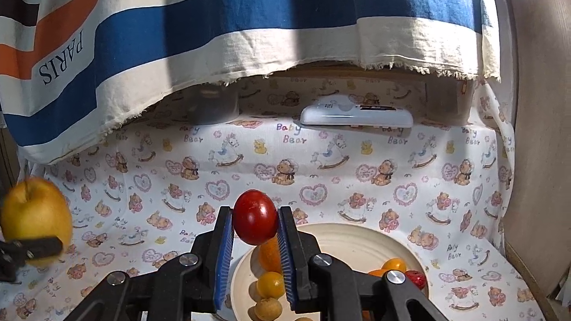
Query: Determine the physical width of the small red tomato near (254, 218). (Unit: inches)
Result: A gripper closing on the small red tomato near (254, 218) needs an opening of about 0.9 in.
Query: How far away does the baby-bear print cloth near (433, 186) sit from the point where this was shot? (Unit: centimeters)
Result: The baby-bear print cloth near (433, 186) lies at roughly 26.5 cm from the camera.
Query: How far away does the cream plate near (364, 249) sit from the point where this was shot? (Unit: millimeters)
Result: The depth of the cream plate near (364, 249) is 254 mm.
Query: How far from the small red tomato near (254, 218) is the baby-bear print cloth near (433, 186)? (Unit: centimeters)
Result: The baby-bear print cloth near (433, 186) and the small red tomato near (254, 218) sit about 29.1 cm from each other.
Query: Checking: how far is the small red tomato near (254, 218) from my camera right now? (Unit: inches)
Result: The small red tomato near (254, 218) has a depth from the camera of 4.3 in.
